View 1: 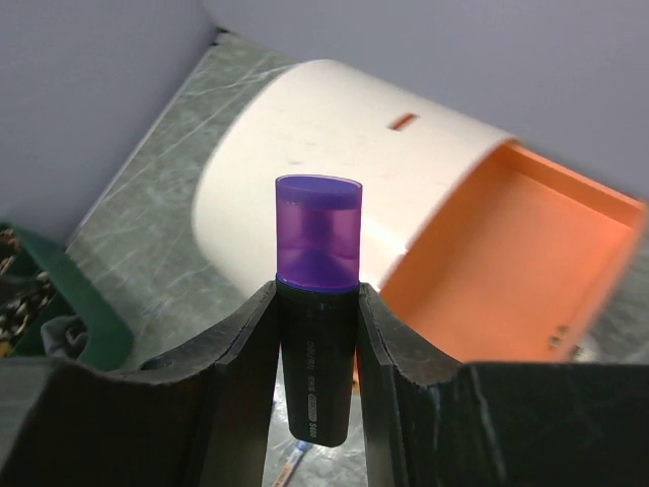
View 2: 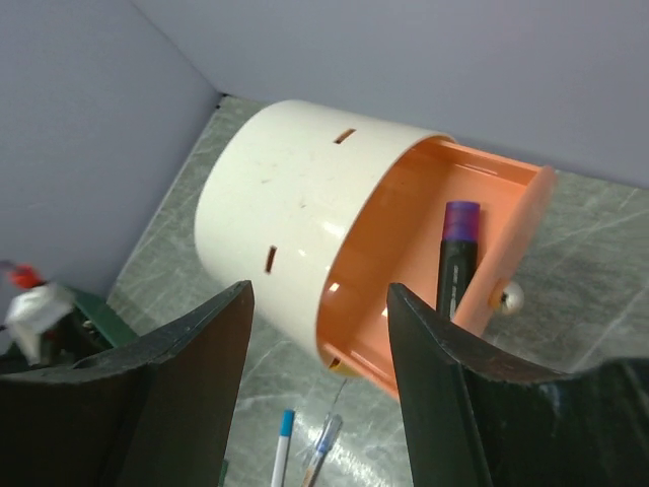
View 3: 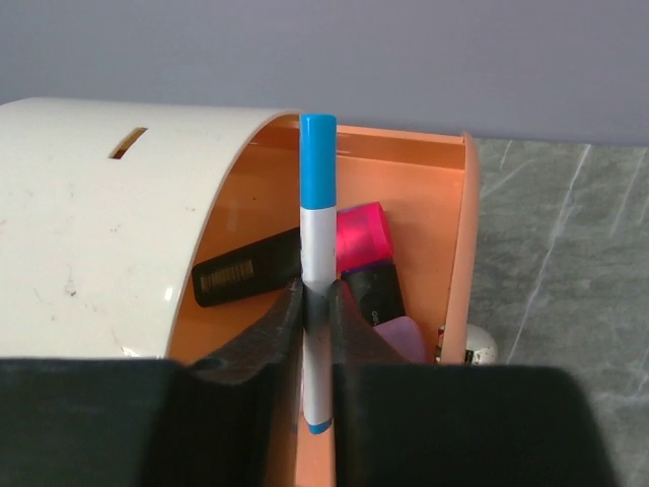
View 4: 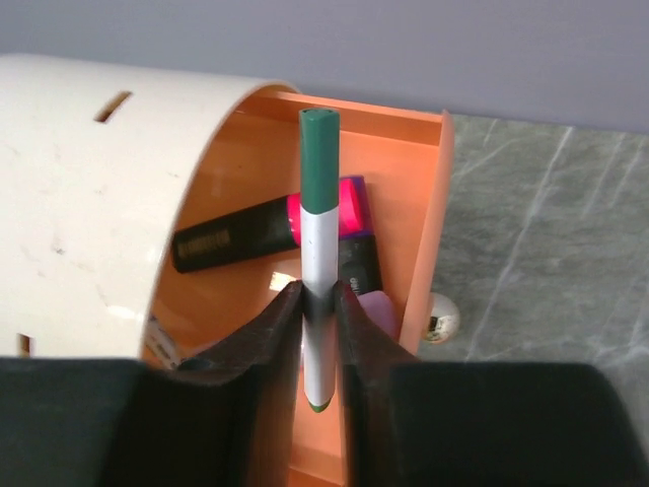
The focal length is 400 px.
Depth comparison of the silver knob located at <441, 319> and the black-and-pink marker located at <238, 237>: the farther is the black-and-pink marker.
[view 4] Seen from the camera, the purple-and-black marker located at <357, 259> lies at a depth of 19.8 centimeters.
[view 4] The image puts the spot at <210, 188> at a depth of 23.2 centimeters.
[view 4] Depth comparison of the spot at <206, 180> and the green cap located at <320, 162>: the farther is the spot at <206, 180>.
